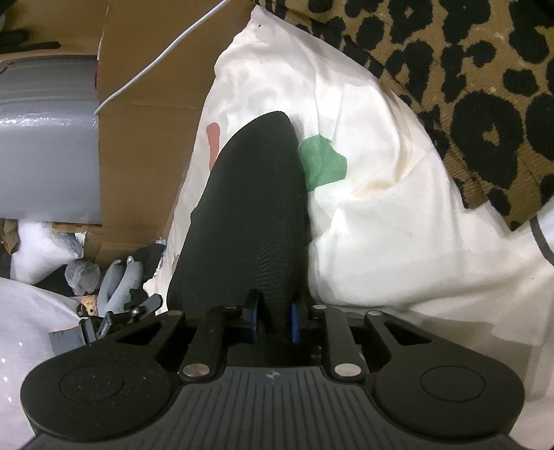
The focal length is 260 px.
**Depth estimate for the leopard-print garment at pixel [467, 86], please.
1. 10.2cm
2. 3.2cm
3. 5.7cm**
3. 5.7cm

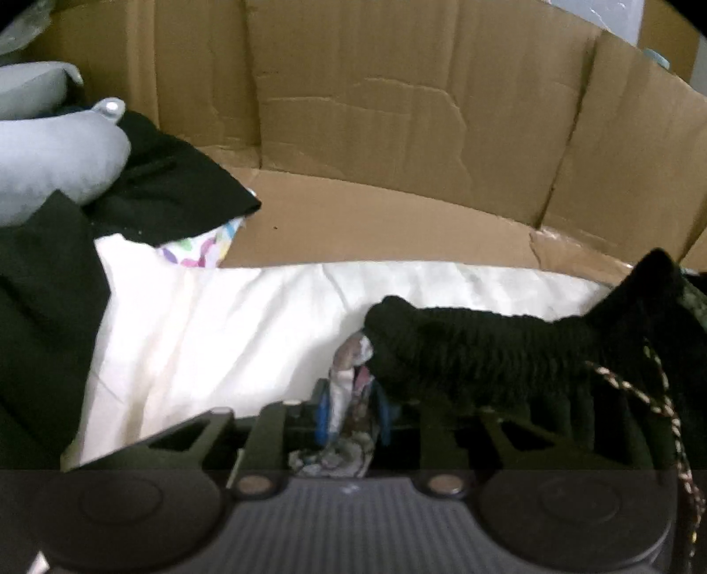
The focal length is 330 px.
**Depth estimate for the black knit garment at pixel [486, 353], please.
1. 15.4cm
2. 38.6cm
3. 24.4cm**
1. 15.4cm

